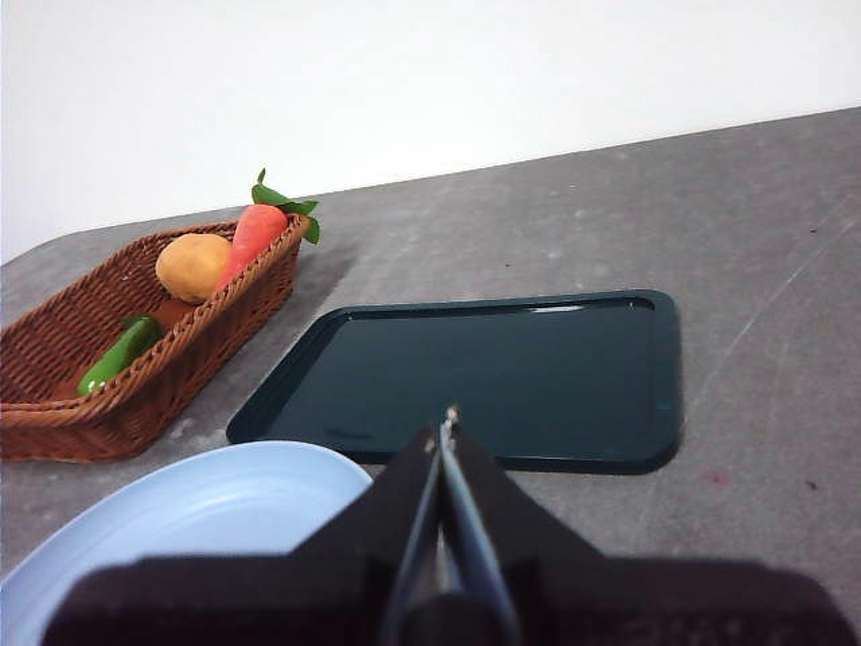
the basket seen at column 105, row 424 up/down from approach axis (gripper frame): down by 112 millimetres
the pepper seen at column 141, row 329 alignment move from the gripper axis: left by 228 millimetres and down by 102 millimetres
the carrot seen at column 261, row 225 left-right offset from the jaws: left by 151 millimetres
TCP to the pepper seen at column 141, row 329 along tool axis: 317 millimetres
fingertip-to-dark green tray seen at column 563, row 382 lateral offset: right by 71 millimetres
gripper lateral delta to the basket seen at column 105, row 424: left by 195 millimetres
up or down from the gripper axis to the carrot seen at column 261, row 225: down
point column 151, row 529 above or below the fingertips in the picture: below
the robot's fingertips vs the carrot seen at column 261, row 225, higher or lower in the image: lower
